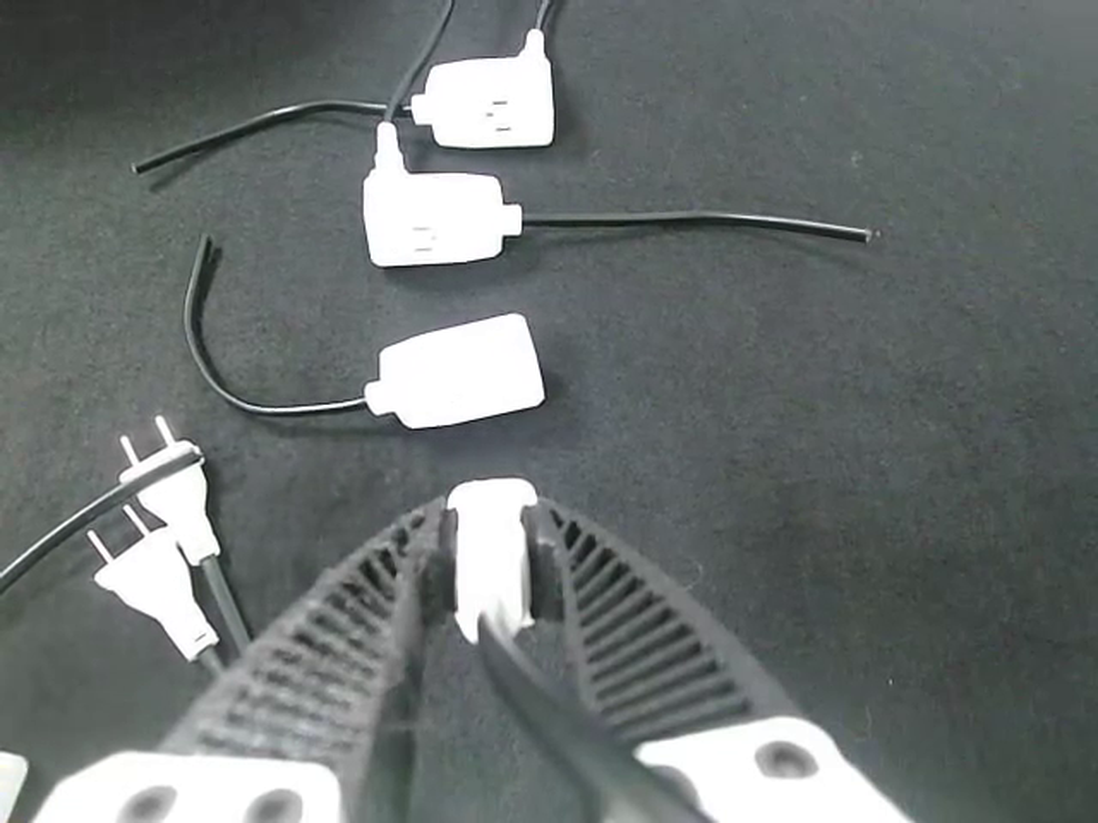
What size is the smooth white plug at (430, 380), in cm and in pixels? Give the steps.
Actual size ≈ 5.5 cm
Opposite edges: (366, 395), (536, 357)
Size in pixels = sqrt((536 - 366)^2 + (395 - 357)^2) = 174 px
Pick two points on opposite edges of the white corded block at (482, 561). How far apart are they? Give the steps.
Actual size ≈ 1.2 cm
Opposite edges: (455, 563), (527, 558)
Size in pixels = sqrt((527 - 455)^2 + (563 - 558)^2) = 72 px
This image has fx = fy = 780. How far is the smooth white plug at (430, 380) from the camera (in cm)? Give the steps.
Depth = focal length * actual size / size in pixels = 780 * 5.5 / 174 = 24.7 cm
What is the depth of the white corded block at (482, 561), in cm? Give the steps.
Depth = focal length * actual size / size in pixels = 780 * 1.2 / 72 = 13.0 cm
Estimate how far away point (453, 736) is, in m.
0.214
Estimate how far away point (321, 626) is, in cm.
10.3
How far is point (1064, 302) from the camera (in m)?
0.257
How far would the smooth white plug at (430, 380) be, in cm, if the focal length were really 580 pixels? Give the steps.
Depth = focal length * actual size / size in pixels = 580 * 5.5 / 174 = 18.3 cm
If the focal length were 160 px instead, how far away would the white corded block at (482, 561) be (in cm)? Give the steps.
Depth = focal length * actual size / size in pixels = 160 * 1.2 / 72 = 2.7 cm
